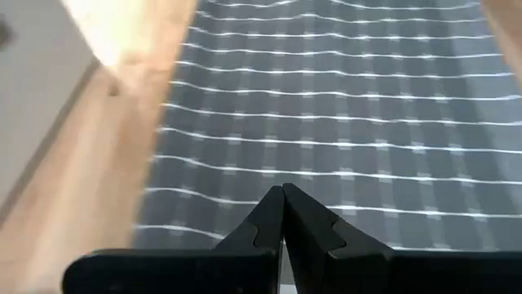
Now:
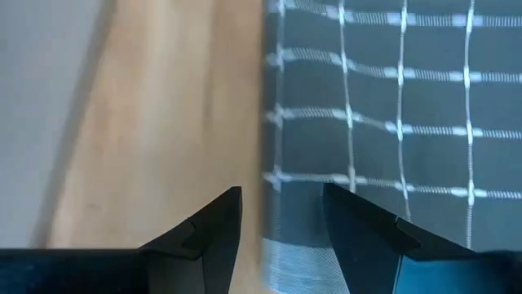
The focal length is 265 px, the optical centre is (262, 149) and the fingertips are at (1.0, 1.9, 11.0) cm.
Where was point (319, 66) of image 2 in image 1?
[182, 163]
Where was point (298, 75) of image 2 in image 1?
[169, 168]
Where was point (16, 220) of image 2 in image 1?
out of view
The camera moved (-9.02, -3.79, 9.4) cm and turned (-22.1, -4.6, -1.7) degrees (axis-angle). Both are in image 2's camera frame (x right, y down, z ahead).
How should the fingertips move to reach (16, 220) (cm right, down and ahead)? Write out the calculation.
Same point in image 1: out of view, so can't triangulate
Estimated depth ~ 14.8 cm
Right of the camera ~ -13.9 cm
Down from the camera ~ 4.0 cm
Offset = (right, down, depth) - fingertips = (-13.9, 4.0, 14.8) - (1.0, 1.9, 11.0) = (-14.9, 2.1, 3.8) cm
If I closed now, would that point be between the fingertips? no
